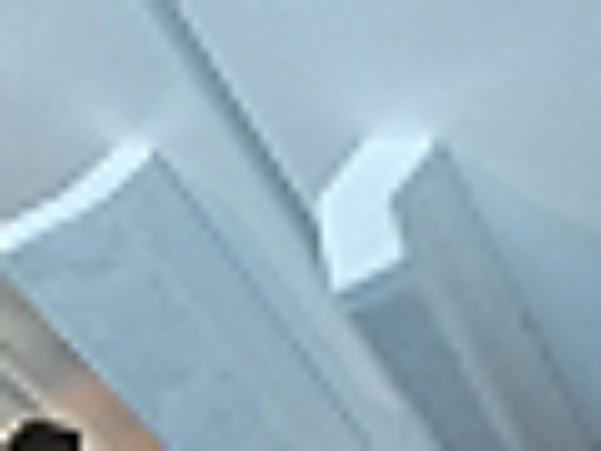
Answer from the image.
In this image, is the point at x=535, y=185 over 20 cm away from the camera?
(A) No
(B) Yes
(A)
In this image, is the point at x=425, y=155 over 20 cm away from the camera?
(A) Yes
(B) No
(B)
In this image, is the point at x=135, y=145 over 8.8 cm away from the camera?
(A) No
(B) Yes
(B)
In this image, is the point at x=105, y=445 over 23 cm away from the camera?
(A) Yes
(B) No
(A)
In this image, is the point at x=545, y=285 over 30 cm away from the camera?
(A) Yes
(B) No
(B)
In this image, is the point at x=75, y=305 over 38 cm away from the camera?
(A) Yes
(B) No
(B)
